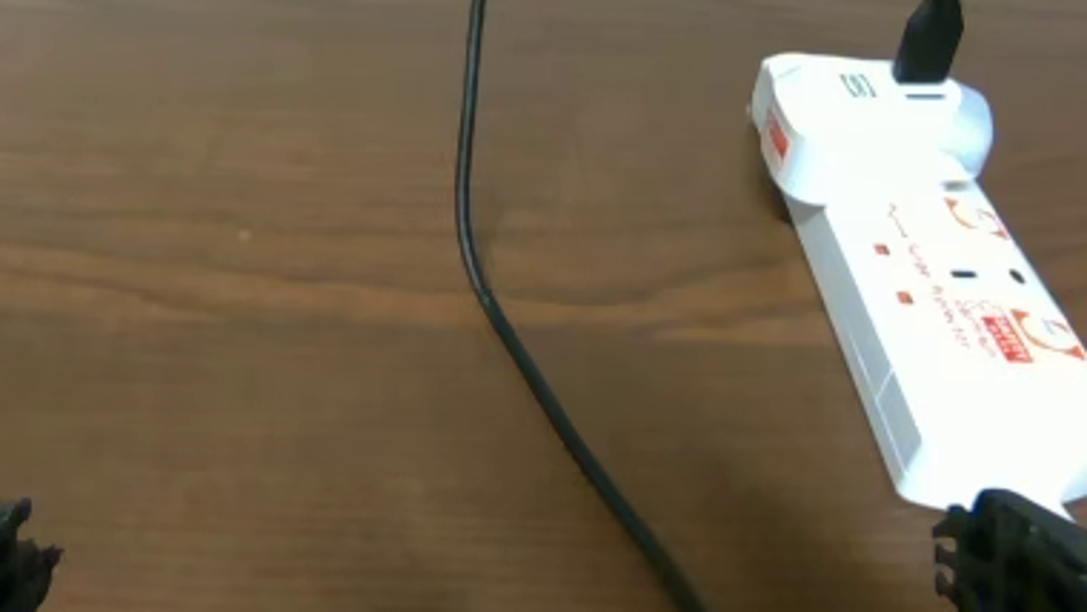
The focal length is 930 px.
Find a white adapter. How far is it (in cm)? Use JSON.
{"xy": [991, 407], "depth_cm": 23.7}
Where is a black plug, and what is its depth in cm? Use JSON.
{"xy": [933, 27], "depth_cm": 29.9}
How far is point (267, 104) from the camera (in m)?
0.401
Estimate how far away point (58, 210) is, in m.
0.347
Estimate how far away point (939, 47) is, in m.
0.300
